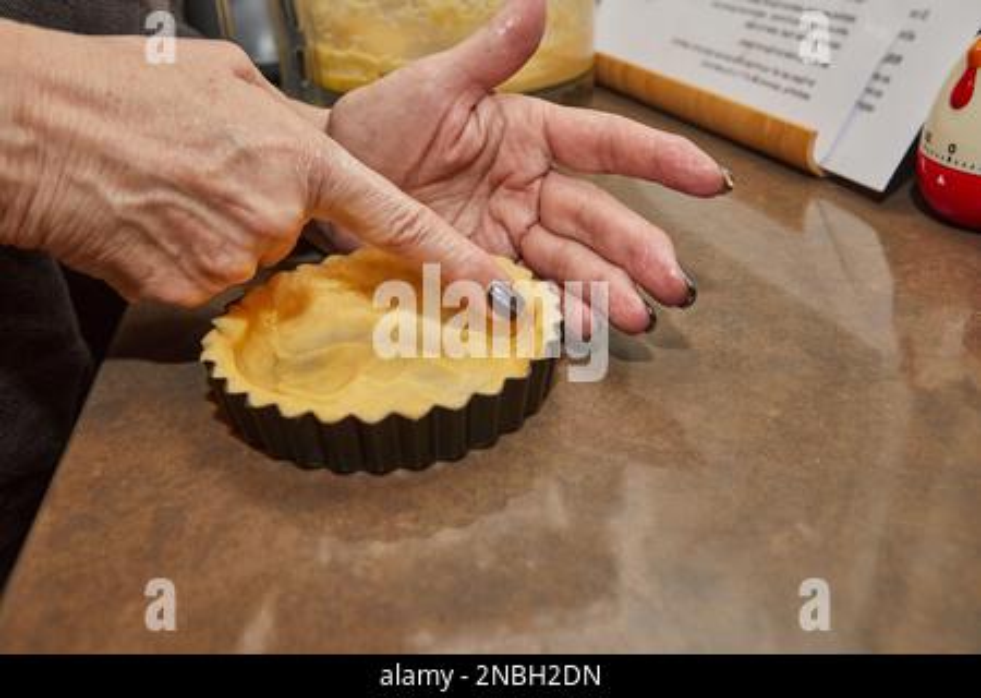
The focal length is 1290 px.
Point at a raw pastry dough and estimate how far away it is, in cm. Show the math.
Location: (338, 350)
Edges: (208, 345), (548, 341)
Size in the image = sqrt((548 - 208)^2 + (345 - 341)^2) = 340 px
Real size: about 12.1 cm
Depth = focal length * real size / size in the image = 1290 * 12.1 / 340 = 45.9 cm
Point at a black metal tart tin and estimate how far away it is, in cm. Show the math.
Location: (389, 432)
Edges: (245, 437), (537, 411)
Size in the image = sqrt((537 - 245)^2 + (437 - 411)^2) = 293 px
Real size: about 9.7 cm
Depth = focal length * real size / size in the image = 1290 * 9.7 / 293 = 42.7 cm
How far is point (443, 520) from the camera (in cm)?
41.3
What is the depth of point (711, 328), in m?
0.500
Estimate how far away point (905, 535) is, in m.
0.405
